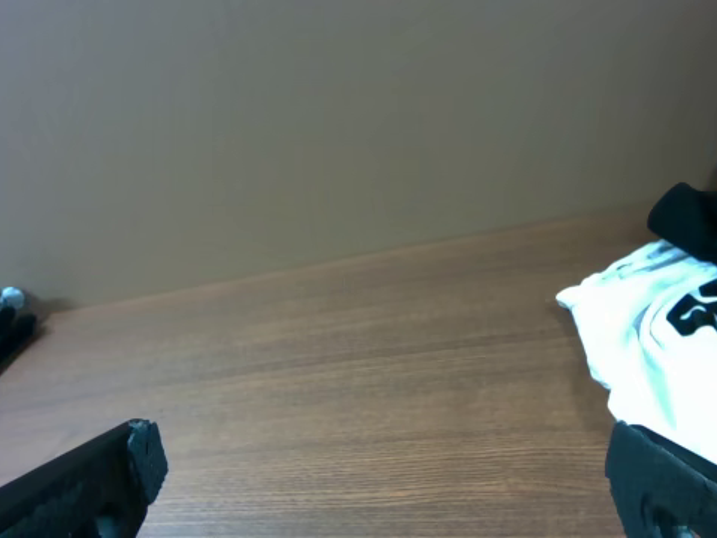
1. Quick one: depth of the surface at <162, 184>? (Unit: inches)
approximately 25.4 inches
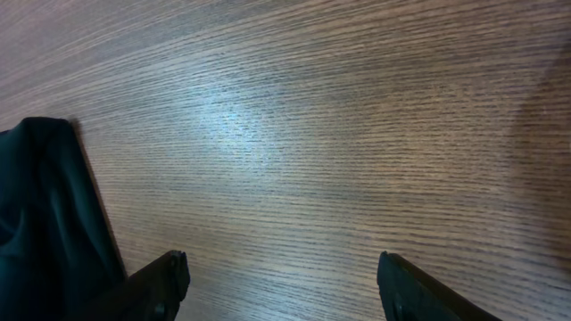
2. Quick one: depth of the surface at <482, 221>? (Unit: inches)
approximately 4.7 inches
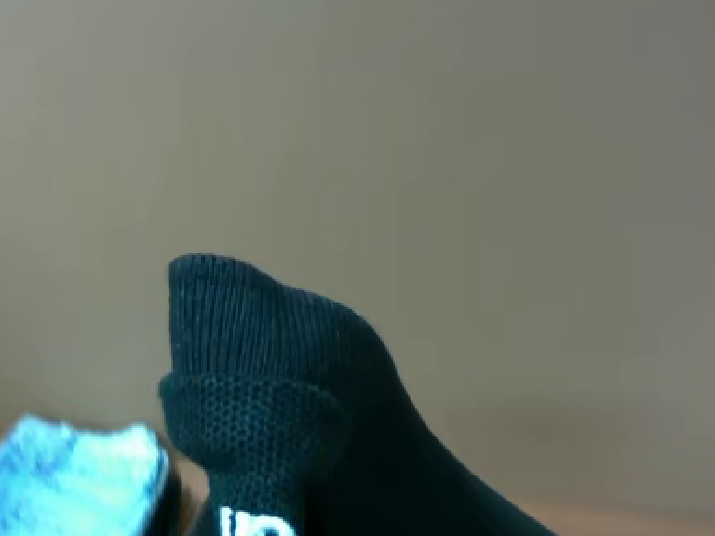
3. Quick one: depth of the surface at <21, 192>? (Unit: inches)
approximately 20.2 inches
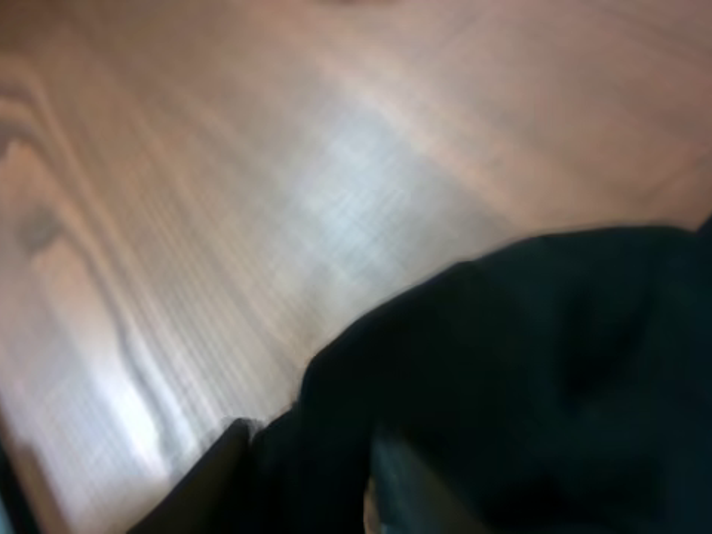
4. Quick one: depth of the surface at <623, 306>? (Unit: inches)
approximately 9.9 inches
